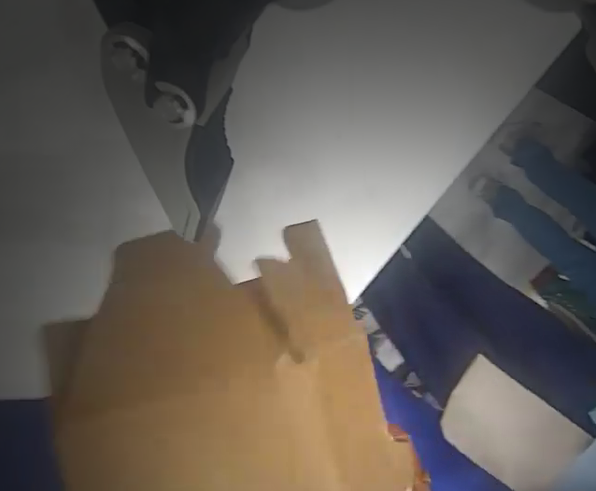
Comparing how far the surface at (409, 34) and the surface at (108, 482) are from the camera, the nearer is the surface at (108, 482).
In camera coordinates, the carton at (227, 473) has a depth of 5.1 inches.
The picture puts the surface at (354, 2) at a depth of 16.7 inches.
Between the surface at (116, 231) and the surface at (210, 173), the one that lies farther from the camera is the surface at (116, 231).
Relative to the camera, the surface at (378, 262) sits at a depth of 28.0 inches.
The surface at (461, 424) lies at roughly 39.4 inches from the camera.
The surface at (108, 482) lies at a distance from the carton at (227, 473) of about 1.3 inches.
